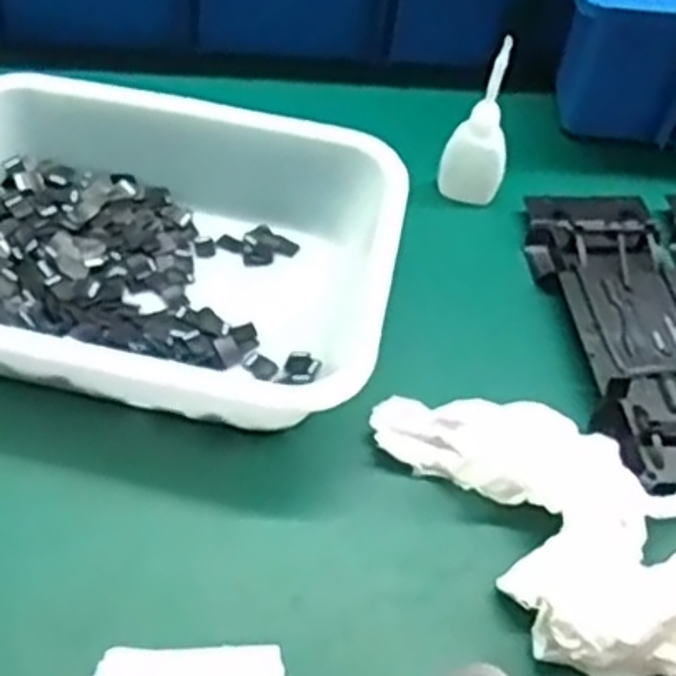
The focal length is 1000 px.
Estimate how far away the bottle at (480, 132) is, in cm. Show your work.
Edges: (507, 34), (465, 205)
Actual span ≈ 9.9 cm
Span in pixels = √((507 − 465)² + (205 − 34)²) = 176 px
Distance from the camera = focal length × actual span ÷ span in pixels = 1000 × 9.9 ÷ 176 = 56.2 cm
